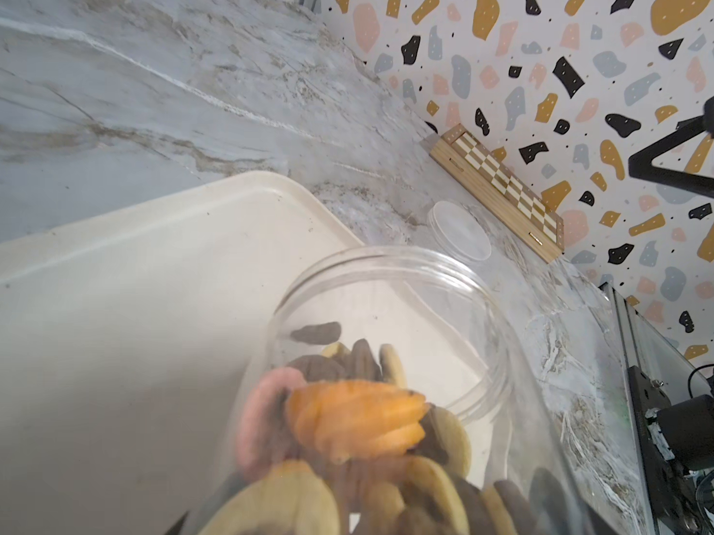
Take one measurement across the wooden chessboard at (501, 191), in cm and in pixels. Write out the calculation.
Physical size ≈ 23.4 cm
Edge pixels: (441, 136), (562, 247)
Size in pixels = sqrt((562 - 441)^2 + (247 - 136)^2) = 164 px
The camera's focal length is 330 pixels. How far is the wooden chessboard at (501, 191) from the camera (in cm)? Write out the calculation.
Distance from the camera = focal length * physical size / size in pixels = 330 * 23.4 / 164 = 47.1 cm
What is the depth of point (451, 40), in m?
0.53
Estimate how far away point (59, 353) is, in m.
0.13
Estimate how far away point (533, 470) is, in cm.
5.2
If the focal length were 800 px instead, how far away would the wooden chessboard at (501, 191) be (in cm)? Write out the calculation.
Distance from the camera = focal length * physical size / size in pixels = 800 * 23.4 / 164 = 114.1 cm
